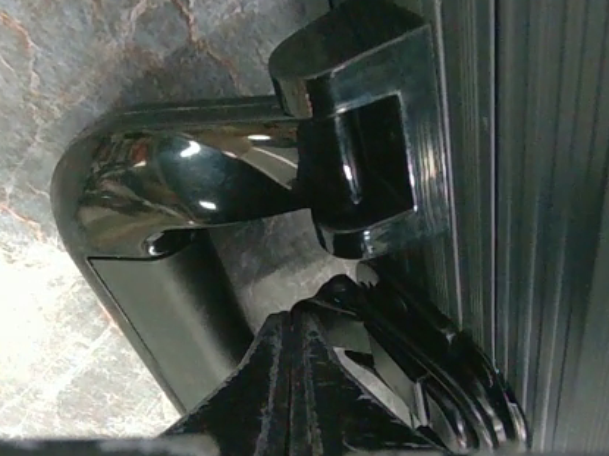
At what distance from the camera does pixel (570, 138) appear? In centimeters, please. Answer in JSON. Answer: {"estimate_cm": 6.6}
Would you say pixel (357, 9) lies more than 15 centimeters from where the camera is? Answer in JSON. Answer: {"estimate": false}
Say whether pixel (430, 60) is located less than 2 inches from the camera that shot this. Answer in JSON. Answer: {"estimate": false}
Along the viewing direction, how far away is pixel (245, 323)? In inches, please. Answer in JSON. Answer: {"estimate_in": 5.5}
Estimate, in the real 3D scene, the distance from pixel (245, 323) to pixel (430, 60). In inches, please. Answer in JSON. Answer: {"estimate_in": 3.0}
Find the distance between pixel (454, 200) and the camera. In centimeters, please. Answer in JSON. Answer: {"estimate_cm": 9.7}
